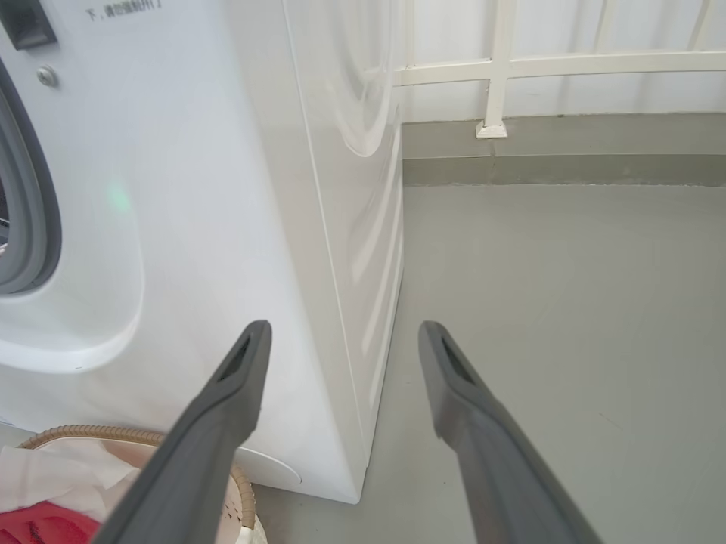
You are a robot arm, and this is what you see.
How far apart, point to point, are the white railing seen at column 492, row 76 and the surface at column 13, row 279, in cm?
around 109.0 centimeters
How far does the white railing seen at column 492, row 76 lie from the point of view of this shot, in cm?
around 101.4 centimeters
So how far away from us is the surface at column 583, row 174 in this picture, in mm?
around 936 millimeters
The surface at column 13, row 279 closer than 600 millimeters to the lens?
yep
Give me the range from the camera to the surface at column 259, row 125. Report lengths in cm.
around 13.9 centimeters
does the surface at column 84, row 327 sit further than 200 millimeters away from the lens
yep
